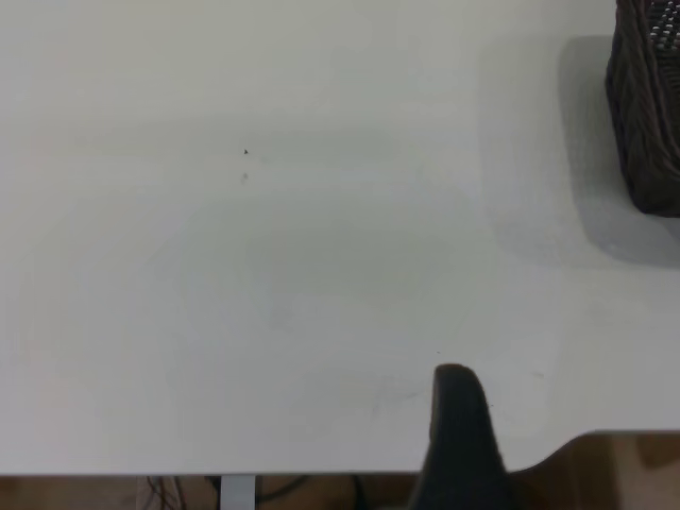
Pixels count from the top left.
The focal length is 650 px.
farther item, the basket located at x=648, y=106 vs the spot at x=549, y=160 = spot at x=549, y=160
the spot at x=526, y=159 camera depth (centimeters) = 49.7
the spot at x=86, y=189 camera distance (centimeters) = 47.6
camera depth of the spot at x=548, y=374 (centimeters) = 43.4
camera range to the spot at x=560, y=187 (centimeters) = 48.9
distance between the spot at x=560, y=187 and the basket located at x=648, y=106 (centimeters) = 9.5
